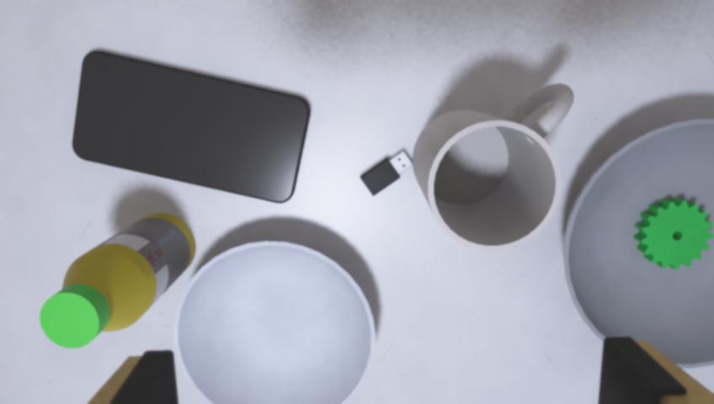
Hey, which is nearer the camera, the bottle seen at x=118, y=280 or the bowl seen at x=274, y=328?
Looking at the bottle seen at x=118, y=280 and the bowl seen at x=274, y=328, what sits nearer the lens is the bottle.
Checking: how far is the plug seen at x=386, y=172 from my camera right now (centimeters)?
The scene depth at the plug seen at x=386, y=172 is 40.7 cm.
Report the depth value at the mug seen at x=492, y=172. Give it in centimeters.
The mug seen at x=492, y=172 is at a depth of 41.1 cm.
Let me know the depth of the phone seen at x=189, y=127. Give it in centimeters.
The distance between the camera and the phone seen at x=189, y=127 comes out to 40.4 cm.
